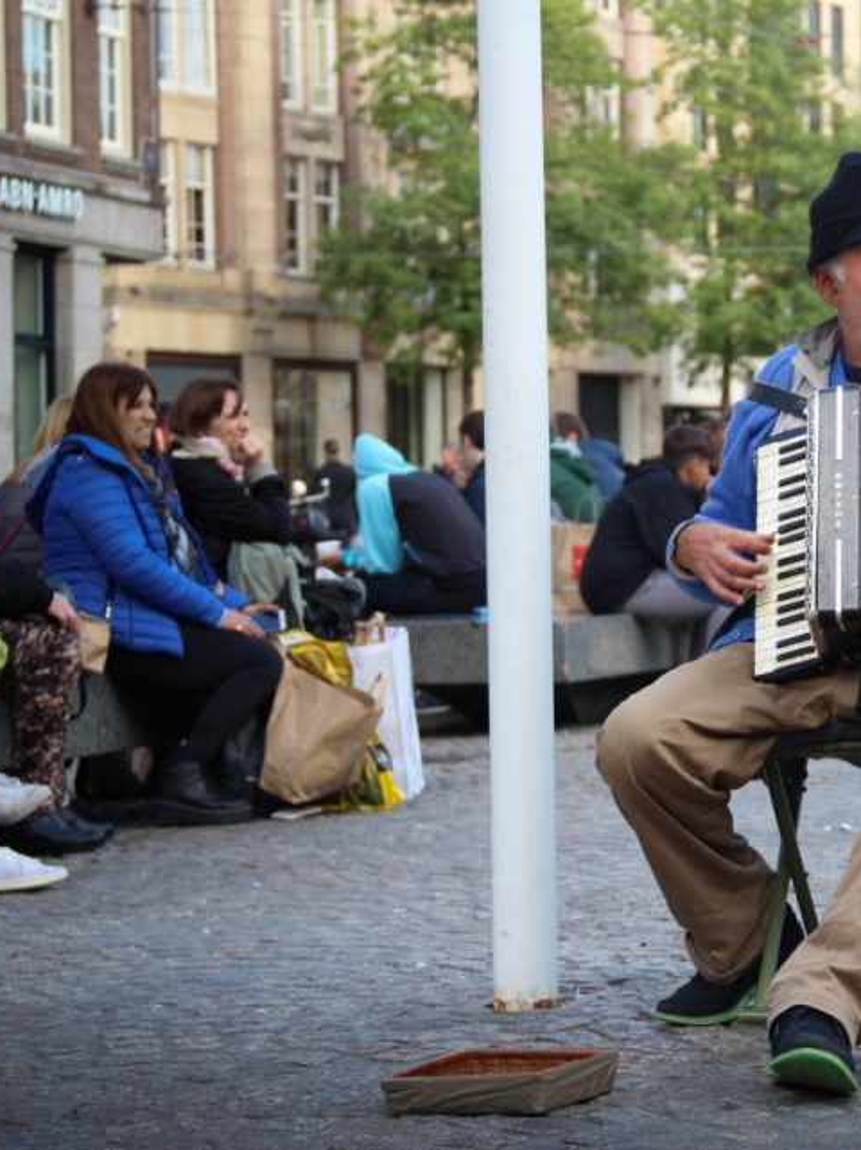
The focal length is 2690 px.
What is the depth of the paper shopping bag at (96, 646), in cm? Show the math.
Endpoints: (93, 616), (93, 673)
Real size ≈ 19.5 cm
Size in the image = 673 − 616 = 57 px
Depth = focal length × real size ÷ size in the image = 2690 × 19.5 ÷ 57 = 920.3 cm
